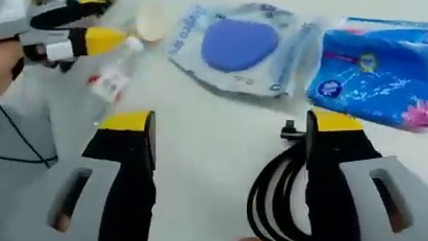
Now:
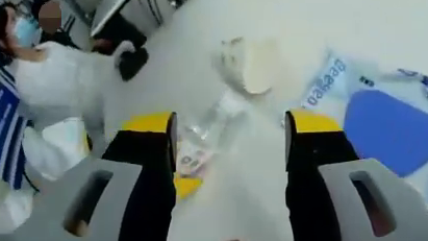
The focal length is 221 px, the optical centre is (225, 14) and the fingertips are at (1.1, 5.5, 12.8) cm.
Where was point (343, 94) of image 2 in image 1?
[204, 27]
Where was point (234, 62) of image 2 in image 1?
[134, 20]
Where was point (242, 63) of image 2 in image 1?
[136, 18]
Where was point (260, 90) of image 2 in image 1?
[155, 38]
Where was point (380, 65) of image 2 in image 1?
[232, 7]
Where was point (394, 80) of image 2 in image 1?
[240, 12]
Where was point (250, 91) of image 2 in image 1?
[147, 39]
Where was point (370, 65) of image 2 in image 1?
[223, 7]
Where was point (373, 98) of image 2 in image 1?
[224, 25]
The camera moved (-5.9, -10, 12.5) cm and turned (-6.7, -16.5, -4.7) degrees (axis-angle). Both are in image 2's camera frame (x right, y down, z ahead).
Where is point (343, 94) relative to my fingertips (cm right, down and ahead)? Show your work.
Same point in image 1: (204, 27)
Lens distortion: too large to triangulate
Estimated depth ≈ 19.4 cm
Right of the camera ≈ 12.2 cm
Down from the camera ≈ 8.3 cm
From the fingertips = (right, down, depth) - fingertips = (12.2, 8.3, 19.4) - (1.1, 5.5, 12.8) = (11.1, 2.8, 6.6) cm
Between the fingers? no
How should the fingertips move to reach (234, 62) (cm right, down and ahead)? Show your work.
Same point in image 1: (134, 20)
Lens distortion: small
Without the rotation = (134, 20) rotated by (6.7, 16.5, 4.7) degrees = (203, -10)
Shift in y = -10 - 62 = -72 px
Pixels from centre = -10 - 14 = -24 px
Depth = (focal length · move down - pixels from centre · move ahead) / shift = (221 · (-10) - (-24) · 12.5) / (-72) = (-2210 - (-300)) / (-72) = -1910 / (-72) = 26.5 cm
Right of the camera = (x - centre x) · depth / focal length = (234 - 225) · 26.5 / 221 = 1.1 cm
Down from the camera = (y - centre y) · depth / focal length = (62 - 14) · 26.5 / 221 = 5.8 cm
From the fingertips = (right, down, depth) - fingertips = (1.1, 5.8, 26.5) - (1.1, 5.5, 12.8) = (0.0, 0.3, 13.7) cm
Between the fingers? no
